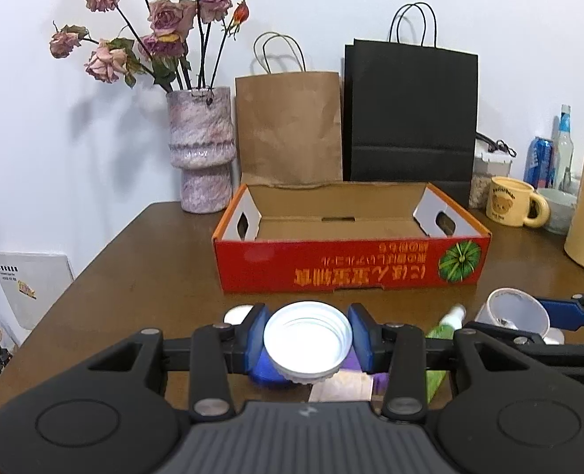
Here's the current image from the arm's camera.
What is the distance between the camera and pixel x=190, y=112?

~53.4 cm

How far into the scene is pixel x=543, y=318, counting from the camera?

~15.0 cm

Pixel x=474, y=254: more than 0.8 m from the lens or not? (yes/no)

No

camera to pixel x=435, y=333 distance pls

~26.3 cm

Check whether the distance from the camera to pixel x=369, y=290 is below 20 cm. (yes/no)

No

